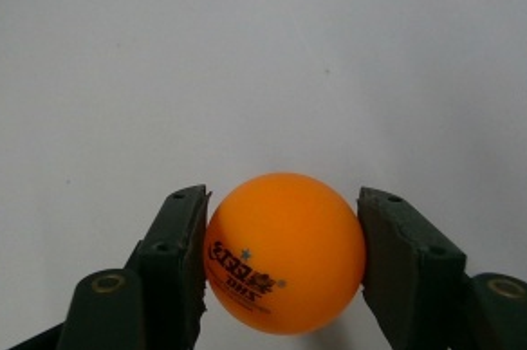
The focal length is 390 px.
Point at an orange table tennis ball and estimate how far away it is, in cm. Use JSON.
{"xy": [284, 248], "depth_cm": 7.2}
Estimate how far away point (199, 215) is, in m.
0.089
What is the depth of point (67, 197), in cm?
17.5
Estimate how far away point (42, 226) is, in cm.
17.3
